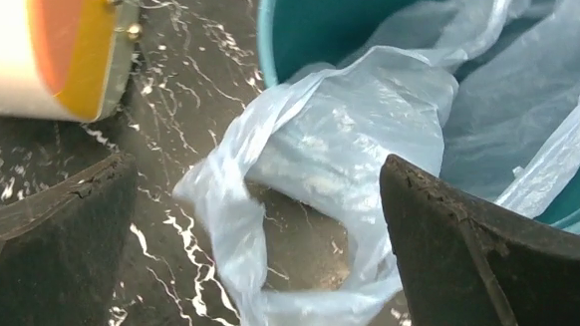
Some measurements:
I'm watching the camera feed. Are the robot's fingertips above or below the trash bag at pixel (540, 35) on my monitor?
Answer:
below
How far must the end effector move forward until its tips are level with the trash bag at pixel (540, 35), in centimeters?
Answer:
14 cm
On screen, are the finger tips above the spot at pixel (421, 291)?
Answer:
yes
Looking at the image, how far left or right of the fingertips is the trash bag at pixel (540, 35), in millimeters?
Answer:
right: 186 mm
